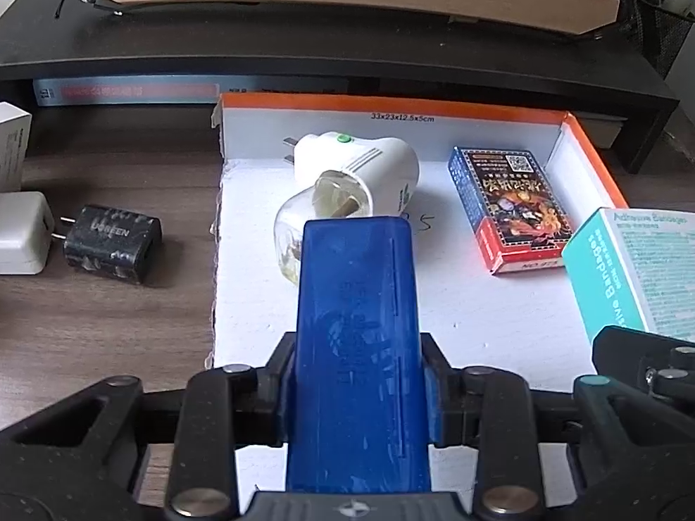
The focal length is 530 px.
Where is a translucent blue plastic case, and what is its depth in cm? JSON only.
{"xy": [356, 350], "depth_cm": 12.2}
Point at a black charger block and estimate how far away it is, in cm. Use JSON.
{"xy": [113, 244], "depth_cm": 24.4}
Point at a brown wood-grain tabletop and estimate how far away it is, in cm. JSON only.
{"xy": [8, 364], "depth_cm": 21.2}
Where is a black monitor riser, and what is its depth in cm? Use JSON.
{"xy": [317, 58], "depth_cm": 28.2}
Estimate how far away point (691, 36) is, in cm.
52.3
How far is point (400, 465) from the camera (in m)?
0.104
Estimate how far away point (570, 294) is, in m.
0.285
